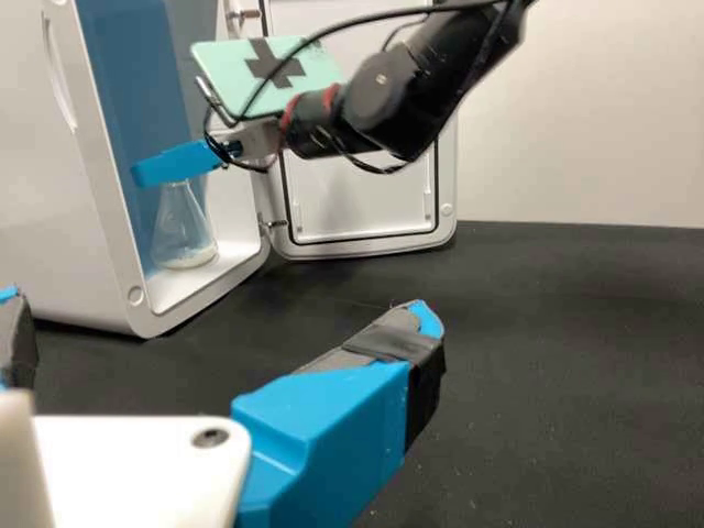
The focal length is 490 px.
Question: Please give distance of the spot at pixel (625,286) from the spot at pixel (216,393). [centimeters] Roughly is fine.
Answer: approx 39 centimeters

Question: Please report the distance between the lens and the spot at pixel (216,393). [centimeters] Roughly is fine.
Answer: I'd estimate 37 centimeters.

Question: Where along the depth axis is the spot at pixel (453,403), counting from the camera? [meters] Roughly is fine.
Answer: Somewhere near 0.33 meters.

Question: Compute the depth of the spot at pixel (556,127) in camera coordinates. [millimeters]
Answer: Close to 710 millimeters.

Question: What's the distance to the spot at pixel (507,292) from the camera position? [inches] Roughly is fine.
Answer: Roughly 19 inches.

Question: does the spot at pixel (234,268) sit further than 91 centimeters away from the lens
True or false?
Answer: false

